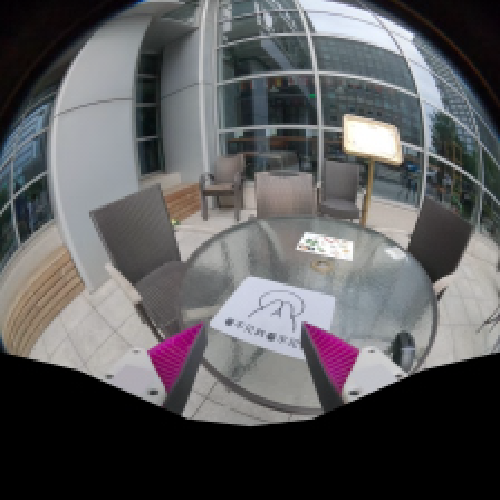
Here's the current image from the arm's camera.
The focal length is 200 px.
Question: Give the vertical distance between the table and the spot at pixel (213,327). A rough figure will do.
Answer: 0 centimeters

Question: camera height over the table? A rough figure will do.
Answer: 37 centimeters

